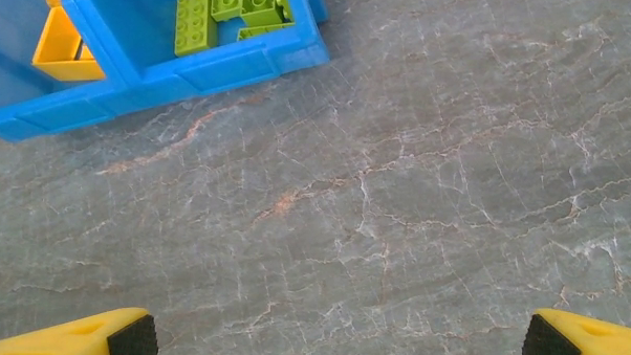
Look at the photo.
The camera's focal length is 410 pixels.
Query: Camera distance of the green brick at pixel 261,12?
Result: 34.3 cm
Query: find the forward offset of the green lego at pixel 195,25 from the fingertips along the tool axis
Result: 31.0 cm
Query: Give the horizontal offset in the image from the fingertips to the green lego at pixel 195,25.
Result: 12.6 cm left
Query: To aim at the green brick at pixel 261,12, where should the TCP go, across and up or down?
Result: 6.5 cm left / 4.5 cm up
